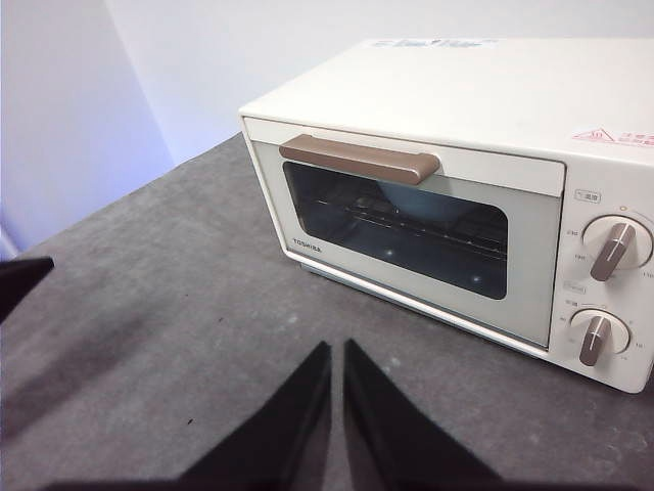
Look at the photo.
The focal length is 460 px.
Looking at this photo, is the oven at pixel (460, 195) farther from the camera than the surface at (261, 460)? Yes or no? yes
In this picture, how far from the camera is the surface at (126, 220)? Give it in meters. 0.744
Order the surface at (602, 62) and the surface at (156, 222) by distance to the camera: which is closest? surface at (602, 62)
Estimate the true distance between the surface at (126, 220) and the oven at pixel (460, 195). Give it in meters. 0.597
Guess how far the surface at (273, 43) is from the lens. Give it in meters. 0.865
